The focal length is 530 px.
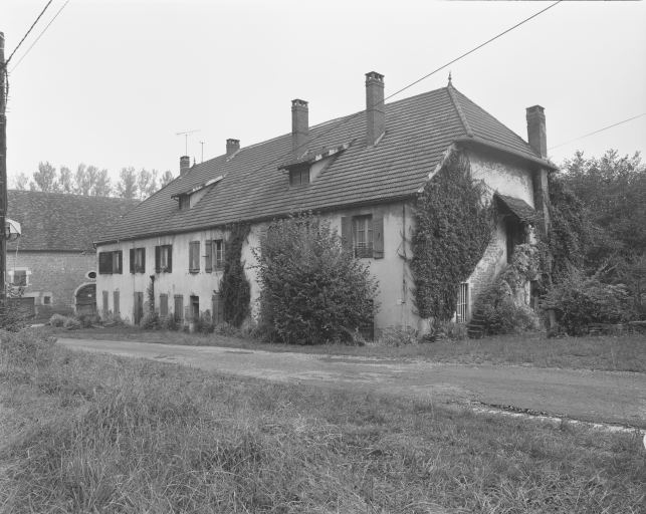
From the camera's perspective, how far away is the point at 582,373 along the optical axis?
905cm

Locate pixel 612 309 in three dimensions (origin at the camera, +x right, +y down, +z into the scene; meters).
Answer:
(7.63, 1.39, 14.03)

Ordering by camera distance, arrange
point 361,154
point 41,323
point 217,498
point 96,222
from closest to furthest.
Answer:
point 217,498, point 361,154, point 41,323, point 96,222

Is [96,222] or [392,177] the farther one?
[96,222]

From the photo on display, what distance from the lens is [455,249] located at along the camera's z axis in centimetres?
1769

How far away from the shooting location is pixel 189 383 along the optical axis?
7445mm

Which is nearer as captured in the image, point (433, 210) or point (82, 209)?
point (433, 210)

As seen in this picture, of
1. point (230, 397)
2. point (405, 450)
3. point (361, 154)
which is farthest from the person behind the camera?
point (361, 154)

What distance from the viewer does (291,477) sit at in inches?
155

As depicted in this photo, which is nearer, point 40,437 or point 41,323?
point 40,437

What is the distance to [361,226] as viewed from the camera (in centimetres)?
1859

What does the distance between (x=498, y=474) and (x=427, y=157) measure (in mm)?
14708

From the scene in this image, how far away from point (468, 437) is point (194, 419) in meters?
2.61

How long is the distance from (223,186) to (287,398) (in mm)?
22502

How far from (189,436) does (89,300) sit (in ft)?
128

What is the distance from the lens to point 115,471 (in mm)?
4035

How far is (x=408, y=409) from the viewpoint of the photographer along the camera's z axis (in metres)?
6.26

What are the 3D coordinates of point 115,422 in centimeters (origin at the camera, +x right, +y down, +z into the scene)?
(-194, 154, 498)

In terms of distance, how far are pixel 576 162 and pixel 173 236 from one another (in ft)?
85.2

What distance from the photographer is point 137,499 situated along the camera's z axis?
3666mm

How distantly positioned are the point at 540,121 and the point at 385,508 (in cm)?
2168

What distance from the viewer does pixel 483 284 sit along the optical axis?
19.0 metres

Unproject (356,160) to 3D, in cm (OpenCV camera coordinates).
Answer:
(128, -375, 2058)
